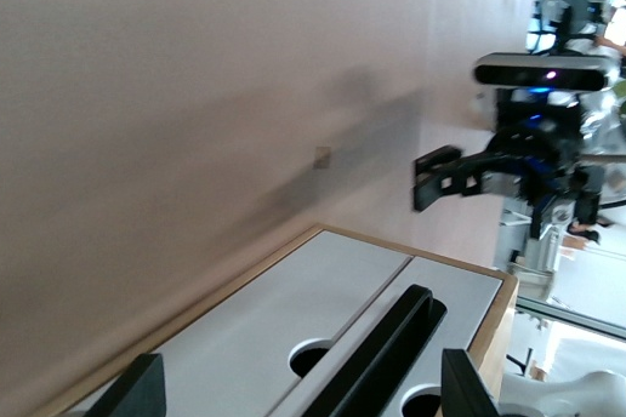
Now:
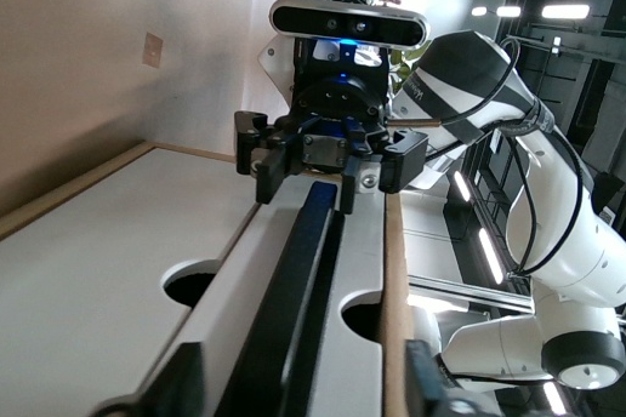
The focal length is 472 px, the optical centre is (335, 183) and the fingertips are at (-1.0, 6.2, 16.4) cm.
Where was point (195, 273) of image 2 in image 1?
[318, 348]
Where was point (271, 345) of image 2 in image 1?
out of view
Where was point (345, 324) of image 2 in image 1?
[401, 413]
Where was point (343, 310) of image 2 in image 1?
[408, 400]
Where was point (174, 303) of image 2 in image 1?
[292, 375]
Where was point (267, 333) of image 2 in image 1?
[314, 414]
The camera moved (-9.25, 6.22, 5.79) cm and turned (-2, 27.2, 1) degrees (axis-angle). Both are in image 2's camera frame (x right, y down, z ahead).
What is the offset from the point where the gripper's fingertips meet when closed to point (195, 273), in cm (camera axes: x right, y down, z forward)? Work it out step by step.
In image 1: (318, 348)
Lens distortion: small
Corrected for the turn = (318, 348) rotated by (2, -27.2, -1) degrees = (76, 354)
Shift in x = 76 - 195 = -119 px
Pixels from centre = 76 - 335 = -259 px
Depth = (focal length * move right - pixels from centre * move ahead) / shift = (472 * (-9.25) - (-259) * 5.79) / (-119) = (-4366 - (-1499.61)) / (-119) = -2866.39 / (-119) = 24.1 cm
Right of the camera = (x - centre x) * depth / focal length = (195 - 335) * 24.1 / 472 = -7.1 cm
Down from the camera = (y - centre y) * depth / focal length = (273 - 183) * 24.1 / 472 = 4.6 cm
From the fingertips = (right, down, depth) - fingertips = (-7.1, 4.6, 24.1) - (-1.0, 6.2, 16.4) = (-6.1, -1.6, 7.7) cm
If I closed now, would that point be between the fingertips? no
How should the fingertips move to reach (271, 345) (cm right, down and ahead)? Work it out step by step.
In image 1: out of view, so can't triangulate
Depth by eye ~ 14.1 cm
Right of the camera = (x - centre x) * depth / focal length = (271 - 335) * 14.1 / 472 = -1.9 cm
Down from the camera = (y - centre y) * depth / focal length = (345 - 183) * 14.1 / 472 = 4.8 cm
From the fingertips = (right, down, depth) - fingertips = (-1.9, 4.8, 14.1) - (-1.0, 6.2, 16.4) = (-0.9, -1.4, -2.3) cm
If I closed now, would that point be between the fingertips? maybe
